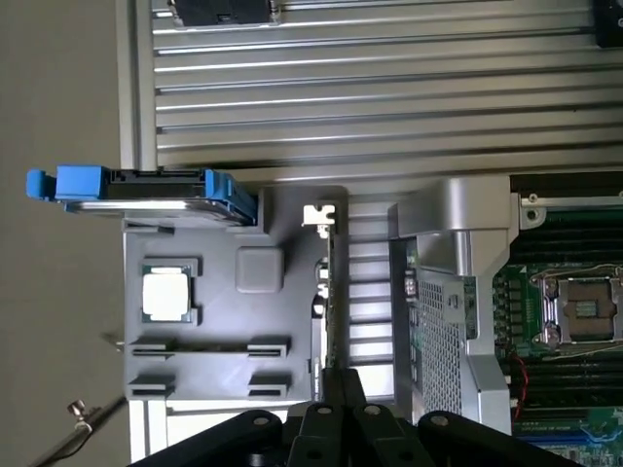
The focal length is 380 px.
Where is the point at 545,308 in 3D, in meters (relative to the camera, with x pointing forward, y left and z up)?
(0.351, -0.217, -0.066)

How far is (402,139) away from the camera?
0.38m

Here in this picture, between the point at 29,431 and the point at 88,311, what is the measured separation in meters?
0.44

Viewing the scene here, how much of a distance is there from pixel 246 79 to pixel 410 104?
0.544ft

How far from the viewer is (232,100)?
383 millimetres

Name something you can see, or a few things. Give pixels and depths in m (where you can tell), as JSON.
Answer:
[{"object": "processor chip", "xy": [168, 292], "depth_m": 0.356}, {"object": "gpu", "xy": [332, 302]}]

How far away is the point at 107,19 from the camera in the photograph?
127.2 centimetres

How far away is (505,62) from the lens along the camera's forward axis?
384 millimetres

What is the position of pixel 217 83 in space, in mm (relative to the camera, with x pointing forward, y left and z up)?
(383, 94, 156)

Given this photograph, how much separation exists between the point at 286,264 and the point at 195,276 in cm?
8.7

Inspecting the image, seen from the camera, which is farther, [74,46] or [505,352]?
[74,46]

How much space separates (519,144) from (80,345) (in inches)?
53.79

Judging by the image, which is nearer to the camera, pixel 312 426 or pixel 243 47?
pixel 312 426

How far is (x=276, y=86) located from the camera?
383 mm

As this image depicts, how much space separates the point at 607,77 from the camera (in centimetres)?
38.4

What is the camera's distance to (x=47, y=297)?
1.25 metres

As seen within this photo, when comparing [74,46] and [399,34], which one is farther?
[74,46]

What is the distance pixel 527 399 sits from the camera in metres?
0.35
